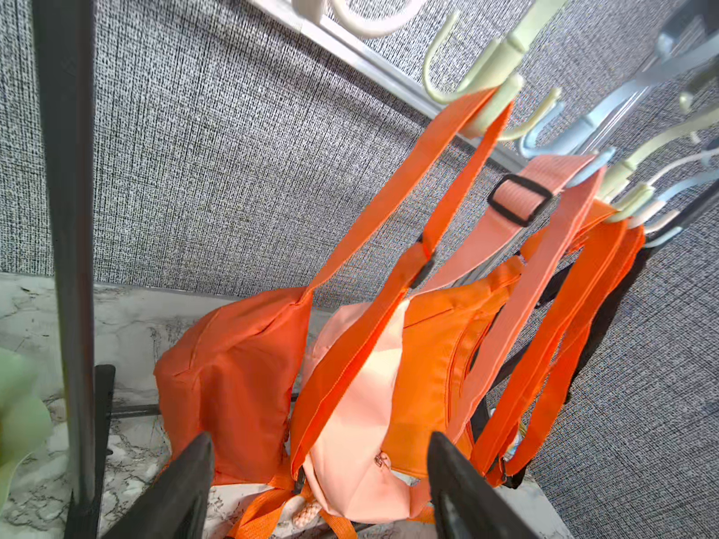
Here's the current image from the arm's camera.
Input: Please report the left/right offset of the strap at 456,115 from the gripper. Measure in cm. Answer in a sentence.
Output: Measured left/right from the fingertips, the strap at 456,115 sits 8.0 centimeters right.
Input: Determine, in the wrist camera frame, whether the TCP must shift up or down to point straight at the strap at 456,115. Answer in a sentence.
Output: The gripper, to aim squarely at the strap at 456,115, must move in the image up.
Input: Give the depth of the strap at 456,115 relative to the camera. Measure in cm. Answer in a sentence.
Output: The camera is separated from the strap at 456,115 by 17.0 centimeters.
